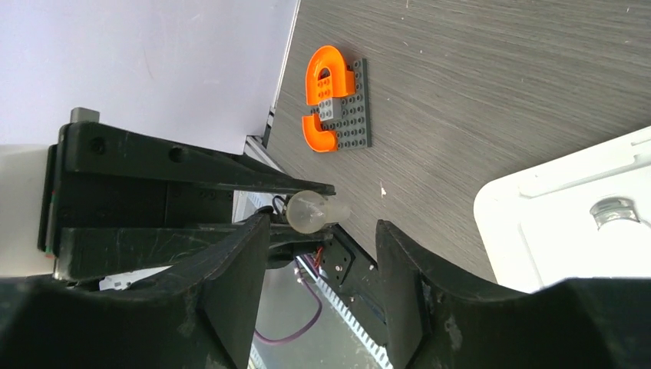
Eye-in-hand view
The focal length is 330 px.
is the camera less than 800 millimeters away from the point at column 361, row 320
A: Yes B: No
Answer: A
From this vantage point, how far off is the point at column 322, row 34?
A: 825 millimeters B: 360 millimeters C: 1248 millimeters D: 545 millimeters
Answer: D
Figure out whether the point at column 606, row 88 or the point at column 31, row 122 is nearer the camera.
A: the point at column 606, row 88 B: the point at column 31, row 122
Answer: A
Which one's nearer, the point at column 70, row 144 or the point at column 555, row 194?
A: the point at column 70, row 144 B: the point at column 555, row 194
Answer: A
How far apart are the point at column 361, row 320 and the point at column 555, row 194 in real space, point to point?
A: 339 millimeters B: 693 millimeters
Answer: A
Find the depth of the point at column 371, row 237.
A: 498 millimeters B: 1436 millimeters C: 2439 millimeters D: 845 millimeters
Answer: A
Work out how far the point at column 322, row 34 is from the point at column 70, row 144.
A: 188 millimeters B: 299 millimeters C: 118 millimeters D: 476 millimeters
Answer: D
